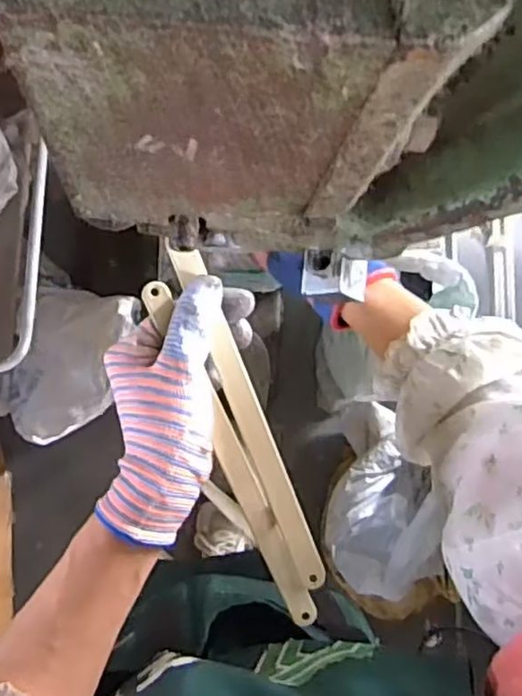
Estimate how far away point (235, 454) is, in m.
0.396
